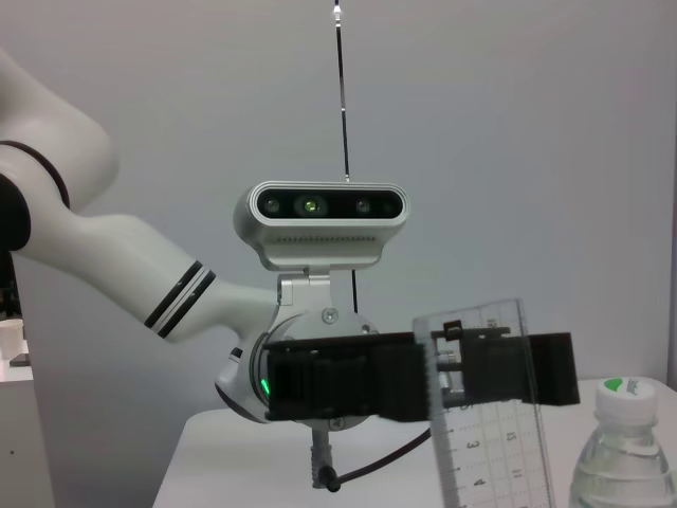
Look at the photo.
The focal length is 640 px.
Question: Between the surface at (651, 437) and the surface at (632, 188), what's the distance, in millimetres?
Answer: 504 millimetres

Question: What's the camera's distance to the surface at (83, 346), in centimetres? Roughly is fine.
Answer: 80 centimetres

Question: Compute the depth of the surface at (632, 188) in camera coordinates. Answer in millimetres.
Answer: 791 millimetres

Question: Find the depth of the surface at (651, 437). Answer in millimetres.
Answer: 358 millimetres

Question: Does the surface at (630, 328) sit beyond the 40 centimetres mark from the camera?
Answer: yes

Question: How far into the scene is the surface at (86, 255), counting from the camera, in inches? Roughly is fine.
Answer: 17 inches

